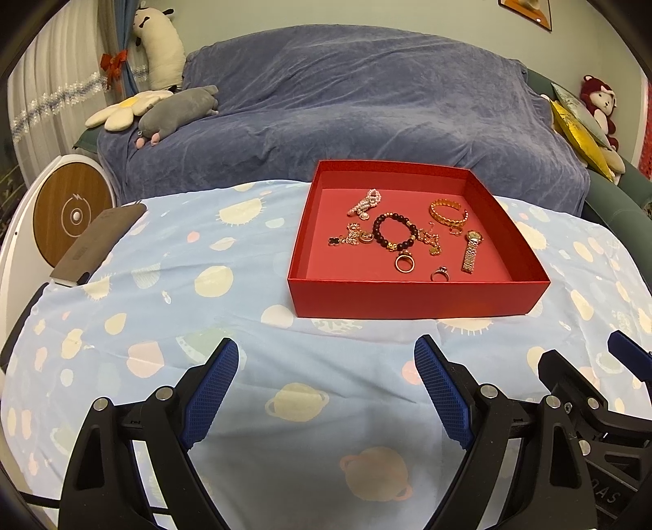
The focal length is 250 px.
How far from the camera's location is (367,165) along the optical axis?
348 millimetres

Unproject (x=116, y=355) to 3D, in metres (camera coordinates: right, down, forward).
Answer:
(-0.218, 0.084, 0.183)

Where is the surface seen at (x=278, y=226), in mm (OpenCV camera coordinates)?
(-62, -60, 315)

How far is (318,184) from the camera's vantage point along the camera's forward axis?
13.39 inches

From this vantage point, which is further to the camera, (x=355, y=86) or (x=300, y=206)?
(x=355, y=86)

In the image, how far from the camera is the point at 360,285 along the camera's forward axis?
184mm

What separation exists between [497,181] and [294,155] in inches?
28.07

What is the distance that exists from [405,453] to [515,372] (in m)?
0.12

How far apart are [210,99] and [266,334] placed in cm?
129.0

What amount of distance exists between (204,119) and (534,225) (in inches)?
49.64

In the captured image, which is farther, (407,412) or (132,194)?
(132,194)

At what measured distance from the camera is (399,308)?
0.656 feet

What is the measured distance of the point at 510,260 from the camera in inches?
9.33

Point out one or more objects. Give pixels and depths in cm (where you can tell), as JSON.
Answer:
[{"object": "blue-grey throw", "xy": [366, 102], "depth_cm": 88.8}, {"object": "white flower", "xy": [126, 108]}]

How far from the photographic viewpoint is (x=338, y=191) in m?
0.37

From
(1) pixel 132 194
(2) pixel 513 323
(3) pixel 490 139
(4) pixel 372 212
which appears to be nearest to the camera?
(2) pixel 513 323

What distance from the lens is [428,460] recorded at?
0.425 ft

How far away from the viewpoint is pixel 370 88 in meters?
0.89
